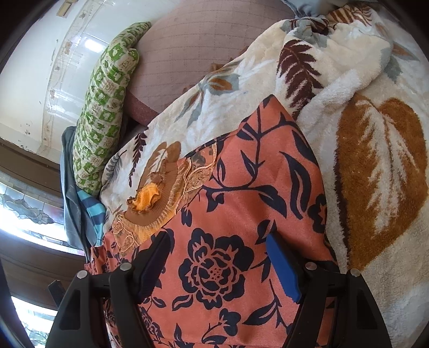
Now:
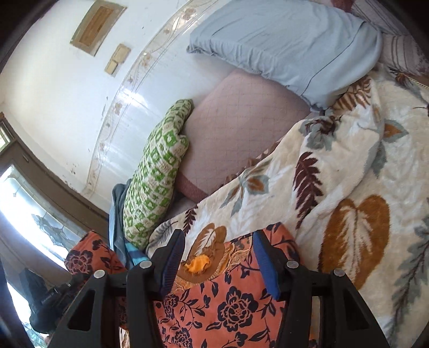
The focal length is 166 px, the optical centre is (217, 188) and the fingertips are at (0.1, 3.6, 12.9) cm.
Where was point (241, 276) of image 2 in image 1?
[208, 208]
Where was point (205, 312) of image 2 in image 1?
[161, 281]
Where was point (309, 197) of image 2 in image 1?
[306, 84]
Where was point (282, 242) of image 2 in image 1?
[282, 124]
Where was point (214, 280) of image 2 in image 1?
[166, 225]
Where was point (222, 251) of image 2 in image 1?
[174, 173]
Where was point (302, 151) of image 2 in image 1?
[288, 40]
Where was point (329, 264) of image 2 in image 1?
[353, 184]
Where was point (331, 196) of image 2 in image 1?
[341, 80]
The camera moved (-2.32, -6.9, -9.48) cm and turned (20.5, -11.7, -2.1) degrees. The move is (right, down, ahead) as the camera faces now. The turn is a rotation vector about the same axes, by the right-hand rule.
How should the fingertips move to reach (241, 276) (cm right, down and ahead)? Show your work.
In image 1: (208, 208)
Lens distortion: too large to triangulate
Depth by eye ≈ 23.4 cm
Right of the camera ≈ 3.8 cm
Down from the camera ≈ 13.9 cm
Offset = (right, down, depth) − fingertips = (3.8, 13.9, 23.4) − (0.1, 3.6, 12.9) = (3.7, 10.3, 10.5) cm
Is that point where the fingertips would close? no
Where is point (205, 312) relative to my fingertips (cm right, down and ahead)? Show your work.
In image 1: (161, 281)
Lens distortion: too large to triangulate
Depth by eye ≈ 22.8 cm
Right of the camera ≈ -2.2 cm
Down from the camera ≈ 21.7 cm
Offset = (right, down, depth) − fingertips = (-2.2, 21.7, 22.8) − (0.1, 3.6, 12.9) = (-2.3, 18.1, 9.9) cm
Is that point where the fingertips would close? no
